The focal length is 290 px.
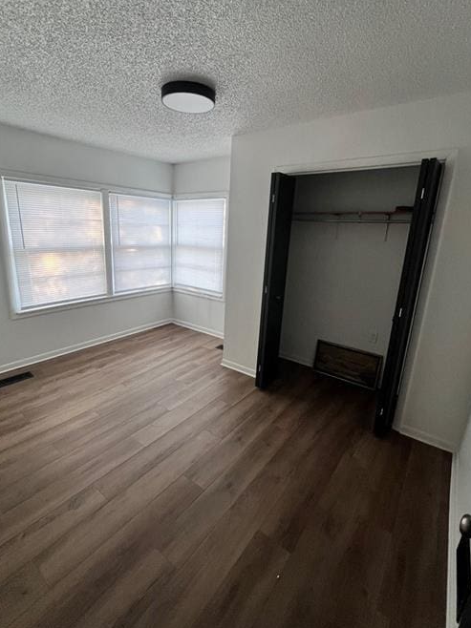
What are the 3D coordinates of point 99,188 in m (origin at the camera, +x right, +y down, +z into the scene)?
(-1.76, -1.63, 3.59)

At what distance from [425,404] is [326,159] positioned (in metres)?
2.22

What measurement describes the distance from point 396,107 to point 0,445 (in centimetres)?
392

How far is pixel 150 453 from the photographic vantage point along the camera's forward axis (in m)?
2.18

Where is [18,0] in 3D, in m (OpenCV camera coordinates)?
(-0.94, -1.36, 1.14)

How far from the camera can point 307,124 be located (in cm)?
253

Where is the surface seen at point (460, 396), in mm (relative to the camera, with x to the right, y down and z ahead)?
(1716, 626, 2333)

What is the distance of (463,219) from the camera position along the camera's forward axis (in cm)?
208

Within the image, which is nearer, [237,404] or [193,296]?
[237,404]

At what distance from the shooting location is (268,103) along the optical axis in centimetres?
217

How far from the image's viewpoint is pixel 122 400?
9.18 feet

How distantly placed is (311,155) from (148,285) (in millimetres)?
3091

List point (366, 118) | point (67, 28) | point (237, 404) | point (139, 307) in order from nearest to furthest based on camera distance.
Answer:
point (67, 28), point (366, 118), point (237, 404), point (139, 307)

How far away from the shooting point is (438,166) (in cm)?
199

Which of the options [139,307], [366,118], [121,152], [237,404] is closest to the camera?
[366,118]

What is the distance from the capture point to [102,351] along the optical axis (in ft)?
12.6

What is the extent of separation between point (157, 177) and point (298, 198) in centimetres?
223

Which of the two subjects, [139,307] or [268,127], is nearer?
[268,127]

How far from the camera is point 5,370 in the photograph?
3153 millimetres

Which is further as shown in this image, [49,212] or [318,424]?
[49,212]

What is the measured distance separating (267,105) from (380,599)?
10.2ft

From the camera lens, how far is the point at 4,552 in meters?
1.48

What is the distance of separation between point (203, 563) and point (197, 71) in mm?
2786
